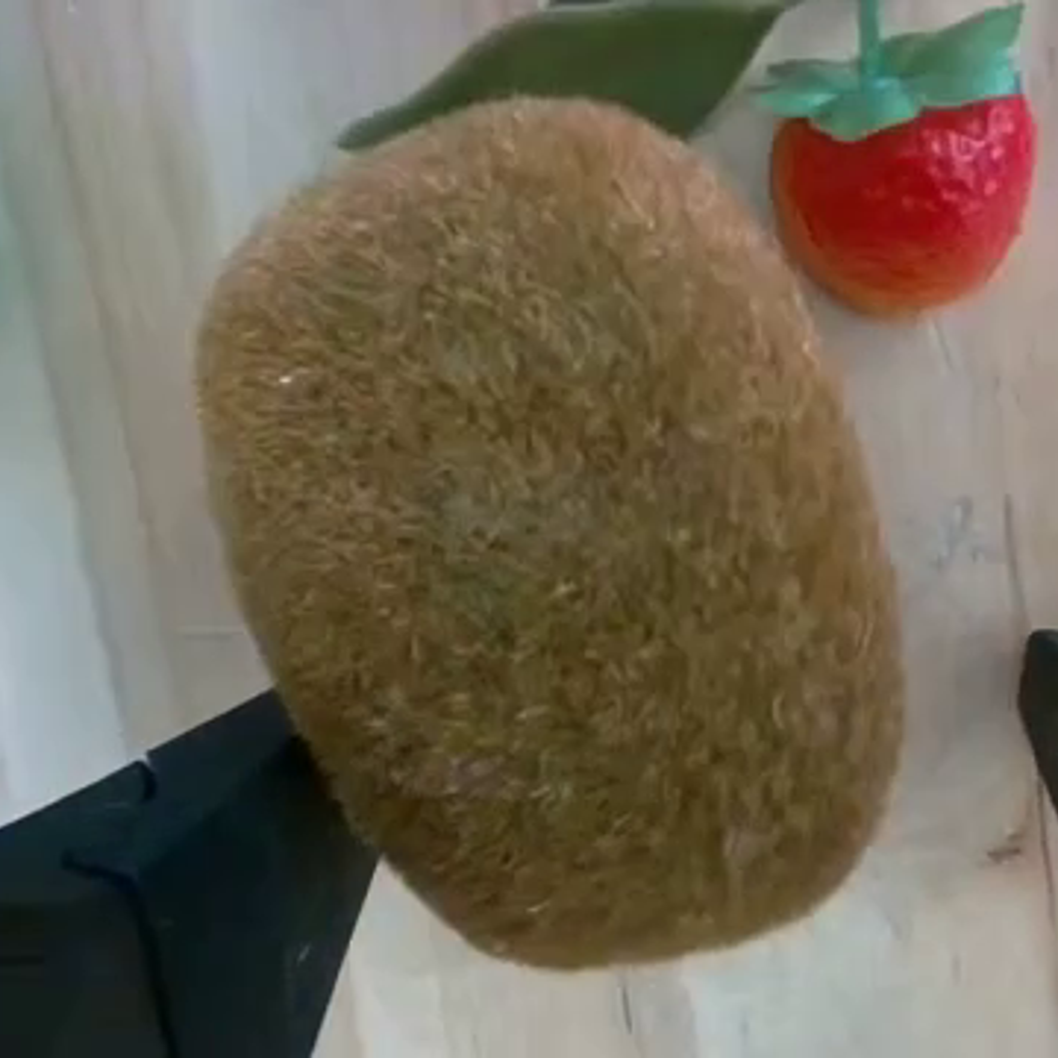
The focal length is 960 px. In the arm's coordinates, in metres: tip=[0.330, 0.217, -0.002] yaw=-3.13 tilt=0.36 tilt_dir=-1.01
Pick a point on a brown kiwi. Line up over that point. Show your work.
Brown kiwi: at (553, 530)
Going straight down, the gripper lands at: (743, 691)
Gap right in the image ≈ -0.010 m
Gap up in the image ≈ 0.020 m
Image right, in the arm's axes = (cos(yaw), sin(yaw)) = (cos(-3.13), sin(-3.13)) = (-1.000, -0.012)
Image up, in the arm's axes = (-sin(yaw), cos(yaw)) = (0.012, -1.000)
Move = gap right * image right + gap up * image up = -0.010 * (-1.000, -0.012) + 0.020 * (0.012, -1.000) = (0.010, -0.020) m
Goal = tip + move = (0.330, 0.217) + (0.010, -0.020) = (0.340, 0.197) m
Length of the move = sqrt(0.010^2 + (-0.020)^2) = 0.022 m
Lined up already (within 0.02 m)? 0.022 >= 0.02, so no
